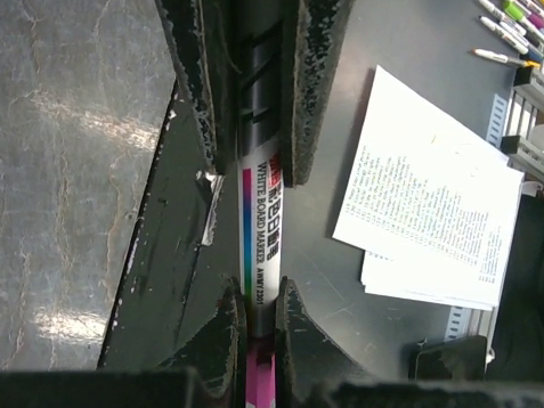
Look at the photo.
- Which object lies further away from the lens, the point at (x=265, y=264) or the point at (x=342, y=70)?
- The point at (x=342, y=70)
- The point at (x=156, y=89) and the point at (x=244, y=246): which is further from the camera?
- The point at (x=156, y=89)
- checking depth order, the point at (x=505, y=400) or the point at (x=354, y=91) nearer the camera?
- The point at (x=505, y=400)
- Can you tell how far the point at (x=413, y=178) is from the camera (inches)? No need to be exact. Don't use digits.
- Twenty-three inches
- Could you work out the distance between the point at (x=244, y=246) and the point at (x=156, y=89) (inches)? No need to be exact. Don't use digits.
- Thirteen inches
